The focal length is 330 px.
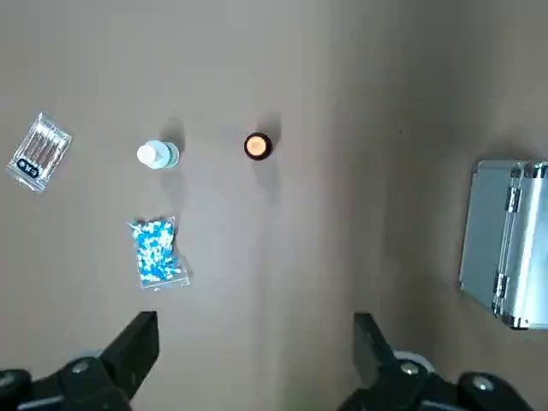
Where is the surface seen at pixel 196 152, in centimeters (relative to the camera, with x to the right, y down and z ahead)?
(-14.3, -10.4, 60.4)

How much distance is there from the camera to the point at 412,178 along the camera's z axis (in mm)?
602

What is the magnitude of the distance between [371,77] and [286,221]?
0.968 ft

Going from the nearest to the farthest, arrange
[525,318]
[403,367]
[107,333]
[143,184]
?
[403,367], [525,318], [143,184], [107,333]

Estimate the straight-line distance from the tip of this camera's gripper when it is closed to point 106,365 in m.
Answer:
0.068

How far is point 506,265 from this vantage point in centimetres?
49.0

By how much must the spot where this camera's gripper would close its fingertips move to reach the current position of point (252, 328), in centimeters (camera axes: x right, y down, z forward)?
(-3.7, 18.1, 49.5)

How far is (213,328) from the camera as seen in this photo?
65.3 cm

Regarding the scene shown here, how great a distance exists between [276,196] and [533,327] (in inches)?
17.26

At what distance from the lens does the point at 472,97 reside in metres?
0.579

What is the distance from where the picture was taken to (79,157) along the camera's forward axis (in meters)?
0.609

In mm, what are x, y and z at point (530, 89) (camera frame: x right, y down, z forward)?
(445, -211, 575)

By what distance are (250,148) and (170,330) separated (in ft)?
1.321

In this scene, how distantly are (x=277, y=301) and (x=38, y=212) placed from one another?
0.487m

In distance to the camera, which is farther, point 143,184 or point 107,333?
point 107,333

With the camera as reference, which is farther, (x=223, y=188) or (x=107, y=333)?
(x=107, y=333)

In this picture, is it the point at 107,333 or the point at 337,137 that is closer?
the point at 337,137

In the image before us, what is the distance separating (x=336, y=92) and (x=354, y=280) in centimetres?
34.8

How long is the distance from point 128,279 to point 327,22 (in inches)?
23.42

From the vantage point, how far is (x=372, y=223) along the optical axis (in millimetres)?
616

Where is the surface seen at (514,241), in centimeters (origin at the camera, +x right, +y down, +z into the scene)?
(34.7, 4.5, 47.8)

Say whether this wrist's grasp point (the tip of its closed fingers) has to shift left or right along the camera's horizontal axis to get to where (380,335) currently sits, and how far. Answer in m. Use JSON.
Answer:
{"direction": "right", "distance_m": 0.045}

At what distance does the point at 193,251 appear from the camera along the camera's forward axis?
0.631 meters

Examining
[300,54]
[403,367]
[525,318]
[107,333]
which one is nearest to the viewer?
[403,367]

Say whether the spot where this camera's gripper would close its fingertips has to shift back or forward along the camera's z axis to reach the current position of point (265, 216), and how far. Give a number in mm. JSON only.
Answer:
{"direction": "forward", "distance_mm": 462}

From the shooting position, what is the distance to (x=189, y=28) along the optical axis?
572mm

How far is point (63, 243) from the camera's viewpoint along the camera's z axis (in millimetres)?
634
